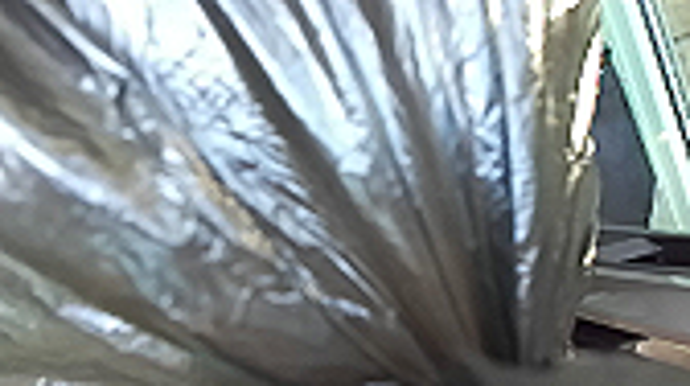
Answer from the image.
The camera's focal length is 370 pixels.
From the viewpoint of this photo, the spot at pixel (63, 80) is 97 millimetres away.
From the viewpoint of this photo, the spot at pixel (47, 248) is 103 millimetres away.
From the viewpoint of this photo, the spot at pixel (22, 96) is 94 millimetres away.
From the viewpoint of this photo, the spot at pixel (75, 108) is 98 millimetres away.
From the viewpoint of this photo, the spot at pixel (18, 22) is 92 millimetres away.
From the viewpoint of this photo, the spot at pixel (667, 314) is 200 millimetres away.
